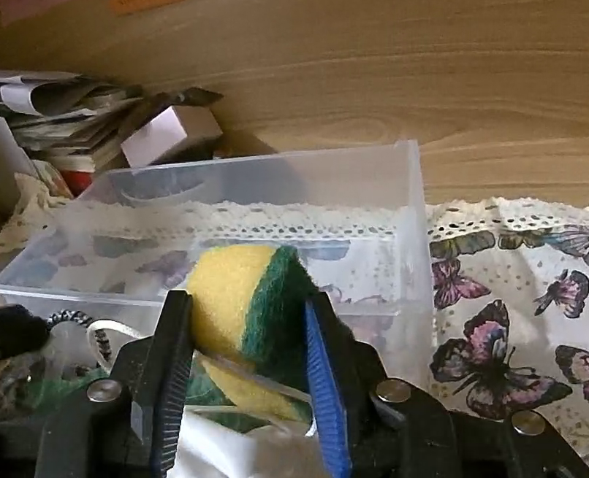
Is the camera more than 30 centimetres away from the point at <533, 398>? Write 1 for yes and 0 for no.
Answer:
0
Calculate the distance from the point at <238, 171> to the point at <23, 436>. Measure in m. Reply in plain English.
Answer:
The real-world distance between the point at <238, 171> and the point at <23, 436> is approximately 0.292 metres.
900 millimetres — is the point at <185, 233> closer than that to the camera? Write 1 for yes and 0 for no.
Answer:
1
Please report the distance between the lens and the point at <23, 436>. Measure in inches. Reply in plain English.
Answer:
The point at <23, 436> sits 2.6 inches from the camera.
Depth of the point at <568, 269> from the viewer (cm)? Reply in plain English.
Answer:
Measured from the camera, the point at <568, 269> is 26.5 centimetres away.
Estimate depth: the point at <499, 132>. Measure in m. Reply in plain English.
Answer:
The distance from the camera to the point at <499, 132> is 0.374 metres.
